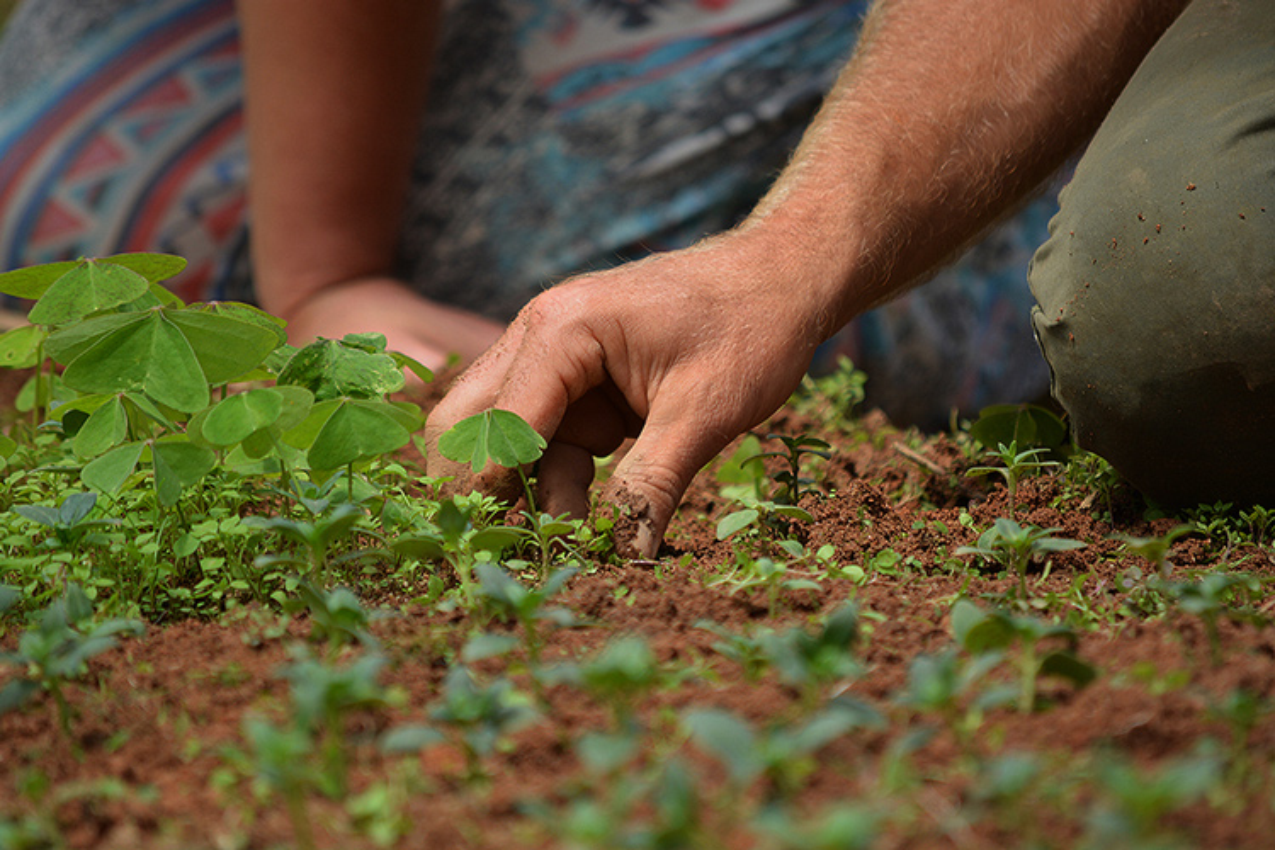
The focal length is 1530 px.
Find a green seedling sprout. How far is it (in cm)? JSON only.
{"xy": [767, 747], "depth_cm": 36.2}
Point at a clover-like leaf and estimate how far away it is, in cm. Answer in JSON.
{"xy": [352, 430], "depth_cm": 52.6}
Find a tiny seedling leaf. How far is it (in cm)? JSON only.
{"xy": [492, 441], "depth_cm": 54.3}
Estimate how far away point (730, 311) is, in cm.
60.3
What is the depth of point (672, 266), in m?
0.615
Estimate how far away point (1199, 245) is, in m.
0.566
